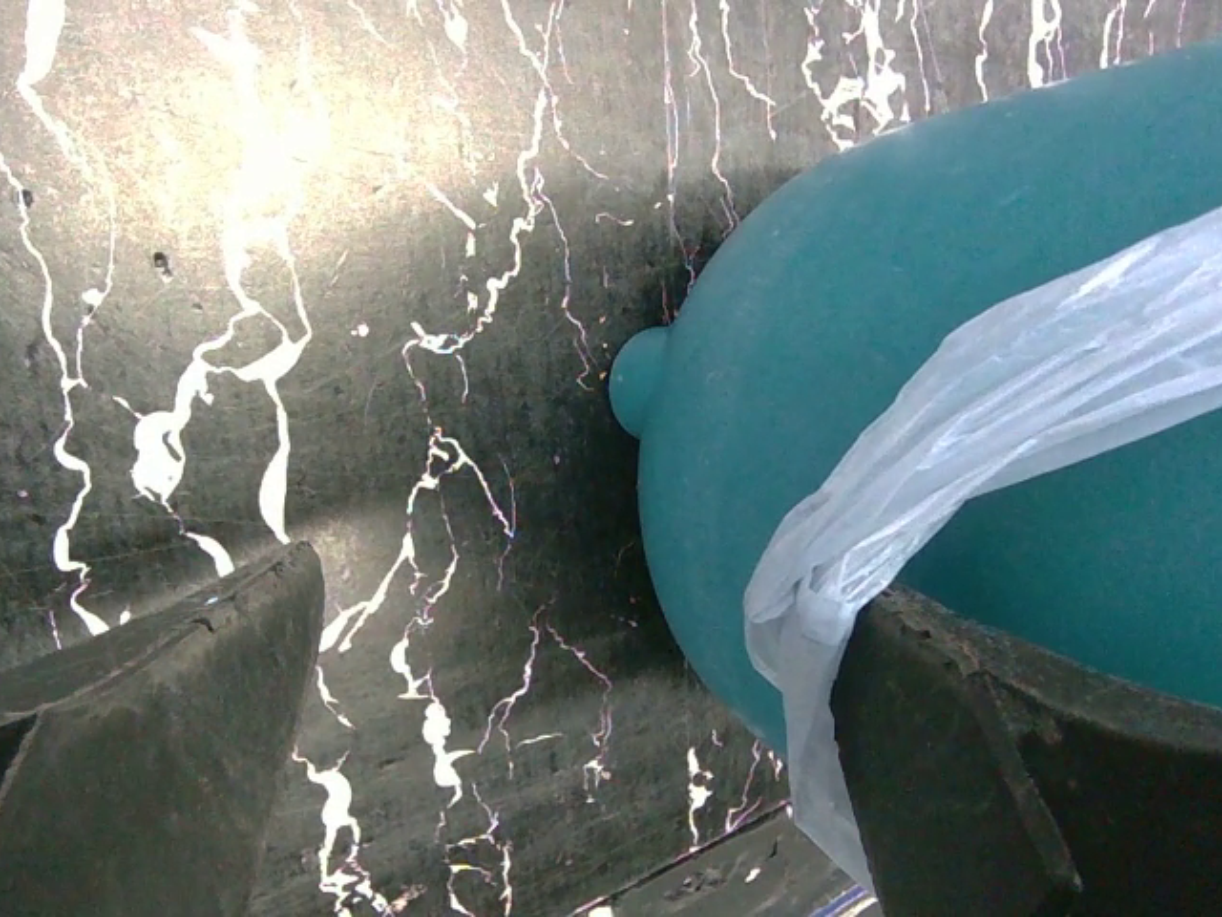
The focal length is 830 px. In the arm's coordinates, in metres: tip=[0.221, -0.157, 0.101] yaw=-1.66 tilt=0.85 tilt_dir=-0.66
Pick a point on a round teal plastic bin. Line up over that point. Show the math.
Round teal plastic bin: at (1188, 562)
Where the gripper would land: (389, 476)
Offset right in the picture ~ 0.053 m
Offset up in the picture ~ 0.013 m, after correcting for the viewing angle (in raw pixels, the point is below the landing spot)
Picture right, in the arm's axes = (cos(yaw), sin(yaw)) = (cos(-1.66), sin(-1.66)) = (-0.089, -0.996)
Picture up, in the arm's axes = (-sin(yaw), cos(yaw)) = (0.996, -0.089)
Move = offset right * picture right + offset up * picture up = 0.053 * (-0.089, -0.996) + 0.013 * (0.996, -0.089) = (0.008, -0.054) m
Target = tip + move = (0.221, -0.157) + (0.008, -0.054) = (0.229, -0.211) m
Length of the move = sqrt(0.008**2 + (-0.054)**2) = 0.055 m
Lined up before the move (within 0.02 m)? 0.055 >= 0.02, so no
